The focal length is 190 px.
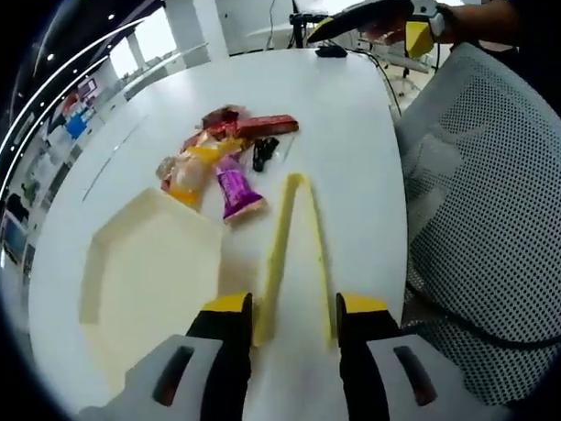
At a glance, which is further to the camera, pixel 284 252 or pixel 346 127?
pixel 346 127

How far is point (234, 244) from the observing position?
158mm

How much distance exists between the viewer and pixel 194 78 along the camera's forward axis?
0.51m

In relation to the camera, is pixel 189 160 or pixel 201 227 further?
pixel 189 160

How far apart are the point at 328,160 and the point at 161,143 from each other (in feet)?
0.93

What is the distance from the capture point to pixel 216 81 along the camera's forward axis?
16.52 inches

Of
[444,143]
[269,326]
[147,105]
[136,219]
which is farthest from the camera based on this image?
[147,105]

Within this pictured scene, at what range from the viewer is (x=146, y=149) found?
11.27 inches

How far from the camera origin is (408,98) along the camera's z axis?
1.62m

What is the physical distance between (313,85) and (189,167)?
0.27 meters

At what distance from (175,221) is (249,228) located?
0.07 m

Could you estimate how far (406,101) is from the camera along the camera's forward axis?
1.58 metres

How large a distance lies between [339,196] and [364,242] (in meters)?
0.05

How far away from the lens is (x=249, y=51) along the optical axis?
11.467ft

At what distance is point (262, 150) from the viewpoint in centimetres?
20.3

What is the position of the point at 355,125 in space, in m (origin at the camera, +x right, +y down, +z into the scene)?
(0.095, -0.110, 0.220)

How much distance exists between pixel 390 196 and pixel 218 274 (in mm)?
163

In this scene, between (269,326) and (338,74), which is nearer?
(269,326)

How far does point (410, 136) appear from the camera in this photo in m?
0.19

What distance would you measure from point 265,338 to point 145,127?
495mm

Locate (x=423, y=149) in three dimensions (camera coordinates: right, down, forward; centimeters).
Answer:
(16.1, -7.0, 16.7)

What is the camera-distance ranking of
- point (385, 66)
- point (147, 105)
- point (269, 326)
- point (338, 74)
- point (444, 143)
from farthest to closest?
point (385, 66)
point (147, 105)
point (338, 74)
point (444, 143)
point (269, 326)

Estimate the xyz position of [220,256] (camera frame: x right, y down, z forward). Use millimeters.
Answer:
(-49, 37, 149)
